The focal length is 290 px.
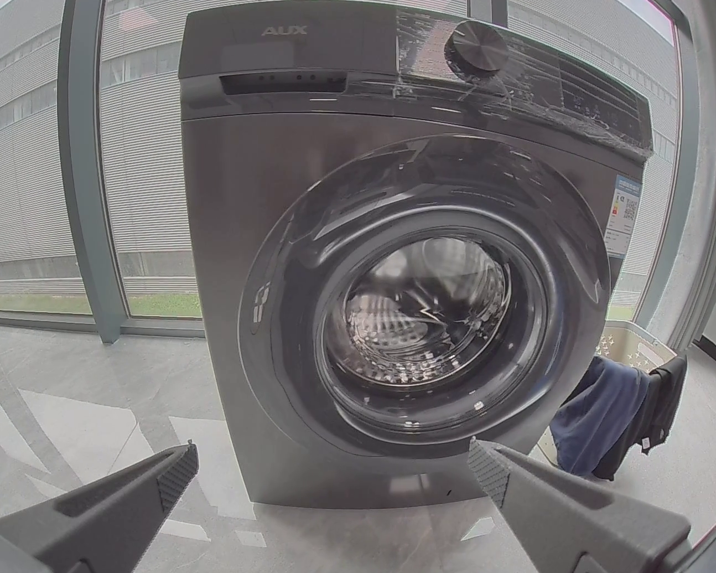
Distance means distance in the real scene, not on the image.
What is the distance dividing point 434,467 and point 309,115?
1.766 ft

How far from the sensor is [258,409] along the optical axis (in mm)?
383

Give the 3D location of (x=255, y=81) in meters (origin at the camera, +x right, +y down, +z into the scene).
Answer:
(-0.092, -0.197, 0.229)

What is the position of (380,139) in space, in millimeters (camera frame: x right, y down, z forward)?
(24, -141, 263)

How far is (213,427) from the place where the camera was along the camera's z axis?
697mm

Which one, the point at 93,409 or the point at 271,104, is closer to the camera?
the point at 271,104

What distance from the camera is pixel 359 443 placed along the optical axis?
39.7cm

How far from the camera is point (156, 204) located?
0.93m

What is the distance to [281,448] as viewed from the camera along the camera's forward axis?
42.1cm

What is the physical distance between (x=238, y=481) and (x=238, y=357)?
1.455 ft

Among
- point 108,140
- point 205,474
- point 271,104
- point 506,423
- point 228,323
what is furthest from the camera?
point 108,140

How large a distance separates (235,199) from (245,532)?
2.085 ft

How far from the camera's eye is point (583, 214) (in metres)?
0.28

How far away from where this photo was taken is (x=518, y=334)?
0.39 meters

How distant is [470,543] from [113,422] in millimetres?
1003

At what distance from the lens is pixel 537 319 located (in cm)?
35.7

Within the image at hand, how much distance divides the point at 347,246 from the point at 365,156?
0.285ft

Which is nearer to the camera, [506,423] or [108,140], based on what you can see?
[506,423]

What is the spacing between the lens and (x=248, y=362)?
314 mm

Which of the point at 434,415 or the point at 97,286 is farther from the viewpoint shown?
the point at 97,286

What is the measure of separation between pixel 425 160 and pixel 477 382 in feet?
1.13

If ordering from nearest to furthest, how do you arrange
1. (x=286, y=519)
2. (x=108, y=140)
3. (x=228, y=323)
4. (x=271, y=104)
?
(x=271, y=104) < (x=228, y=323) < (x=286, y=519) < (x=108, y=140)

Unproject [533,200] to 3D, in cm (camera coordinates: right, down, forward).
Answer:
(18.3, -9.1, 27.4)
